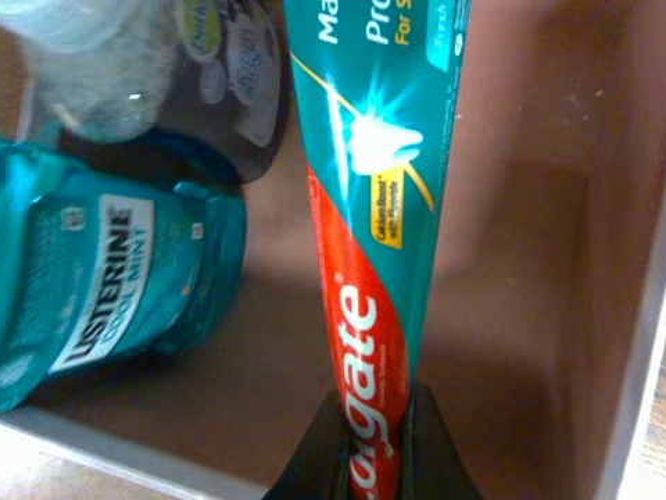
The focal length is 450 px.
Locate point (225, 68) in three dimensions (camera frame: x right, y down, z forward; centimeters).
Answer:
(-3.7, -6.3, 15.8)

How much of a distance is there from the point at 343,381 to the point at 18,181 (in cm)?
9.3

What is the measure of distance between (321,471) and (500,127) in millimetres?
177

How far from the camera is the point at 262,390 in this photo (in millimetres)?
226

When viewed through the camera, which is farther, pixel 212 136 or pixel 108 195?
pixel 212 136

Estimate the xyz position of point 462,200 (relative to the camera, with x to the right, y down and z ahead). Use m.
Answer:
(0.059, -0.022, 0.201)

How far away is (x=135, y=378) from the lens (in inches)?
8.26

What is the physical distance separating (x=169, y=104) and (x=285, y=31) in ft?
0.352

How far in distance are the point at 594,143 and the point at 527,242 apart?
0.165ft

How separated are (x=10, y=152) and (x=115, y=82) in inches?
1.33

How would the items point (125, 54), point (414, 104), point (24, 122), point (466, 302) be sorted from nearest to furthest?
point (414, 104)
point (125, 54)
point (24, 122)
point (466, 302)

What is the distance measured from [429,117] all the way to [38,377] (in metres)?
0.132

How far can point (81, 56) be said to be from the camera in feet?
0.407

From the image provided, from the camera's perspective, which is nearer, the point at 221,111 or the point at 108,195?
the point at 108,195

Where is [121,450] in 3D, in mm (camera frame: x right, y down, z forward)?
(-69, 66, 150)

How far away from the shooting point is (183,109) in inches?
5.75

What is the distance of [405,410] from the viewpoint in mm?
79

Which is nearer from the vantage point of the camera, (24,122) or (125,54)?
(125,54)

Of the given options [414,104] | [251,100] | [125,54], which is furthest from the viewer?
[251,100]

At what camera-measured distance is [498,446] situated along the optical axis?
198 millimetres

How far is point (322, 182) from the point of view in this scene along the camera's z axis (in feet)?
0.215

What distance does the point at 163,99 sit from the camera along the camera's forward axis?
13.7cm

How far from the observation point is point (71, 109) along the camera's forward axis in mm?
135
